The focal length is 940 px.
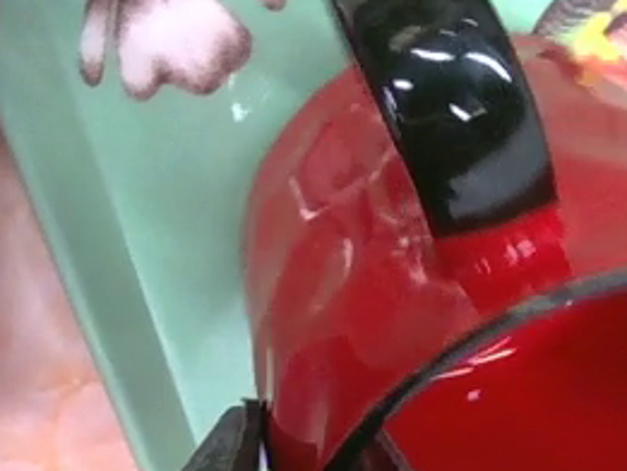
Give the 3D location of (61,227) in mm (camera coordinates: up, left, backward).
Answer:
(1, 46, -172)

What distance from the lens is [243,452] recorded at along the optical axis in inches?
4.74

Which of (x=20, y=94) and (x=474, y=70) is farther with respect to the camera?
(x=20, y=94)

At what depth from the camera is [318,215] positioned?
152mm

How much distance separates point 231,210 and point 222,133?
0.64 inches

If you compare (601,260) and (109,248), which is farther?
(109,248)

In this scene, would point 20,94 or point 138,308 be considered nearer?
point 20,94

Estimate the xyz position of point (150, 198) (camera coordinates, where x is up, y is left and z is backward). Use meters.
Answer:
(0.007, 0.031, -0.181)

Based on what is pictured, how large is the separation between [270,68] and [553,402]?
0.090 metres

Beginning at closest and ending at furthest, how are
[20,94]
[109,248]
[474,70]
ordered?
[474,70] → [20,94] → [109,248]

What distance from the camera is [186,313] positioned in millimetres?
195

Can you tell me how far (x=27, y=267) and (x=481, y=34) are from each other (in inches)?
4.50

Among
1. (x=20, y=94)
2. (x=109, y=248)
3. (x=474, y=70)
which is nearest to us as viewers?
(x=474, y=70)

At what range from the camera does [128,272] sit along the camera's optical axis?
0.610 ft

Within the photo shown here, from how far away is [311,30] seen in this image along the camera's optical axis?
0.173 m

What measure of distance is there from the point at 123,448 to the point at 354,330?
10.5 centimetres

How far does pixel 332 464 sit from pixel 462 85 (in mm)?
49

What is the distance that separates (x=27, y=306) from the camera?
0.622ft

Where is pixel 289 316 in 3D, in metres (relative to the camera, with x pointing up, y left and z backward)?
(-0.012, 0.004, -0.144)

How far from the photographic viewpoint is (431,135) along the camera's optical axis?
10.6cm

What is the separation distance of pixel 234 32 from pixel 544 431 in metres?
0.100

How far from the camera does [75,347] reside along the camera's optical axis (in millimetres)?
197

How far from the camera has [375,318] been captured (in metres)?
0.124
